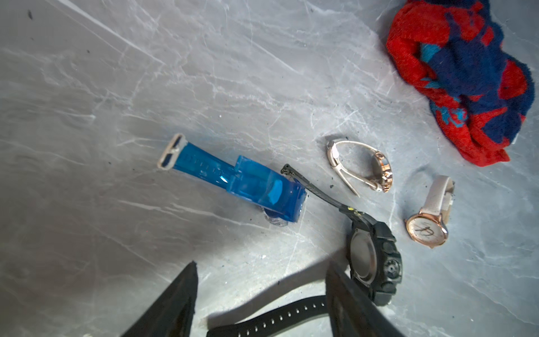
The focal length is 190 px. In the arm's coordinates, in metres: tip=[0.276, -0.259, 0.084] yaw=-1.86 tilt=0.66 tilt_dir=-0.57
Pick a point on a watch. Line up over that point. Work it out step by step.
Watch: pixel (425, 223)
Spot straight below the gripper: (246, 241)
Error right in the picture ≈ 0.166 m
Error up in the picture ≈ 0.012 m
Picture right, in the arm's axes = (cos(yaw), sin(yaw)) = (cos(-1.86), sin(-1.86)) = (-0.285, -0.958)
Picture up, in the arm's axes = (-sin(yaw), cos(yaw)) = (0.958, -0.285)
Move = error right * picture right + error up * picture up = 0.166 * (-0.285, -0.958) + 0.012 * (0.958, -0.285) = (-0.036, -0.162) m
New position = tip + move = (0.276, -0.259) + (-0.036, -0.162) = (0.240, -0.421) m
Distance to move = sqrt((-0.036)^2 + (-0.162)^2) = 0.166 m
Lined up already (within 0.02 m)? 0.166 >= 0.02, so no
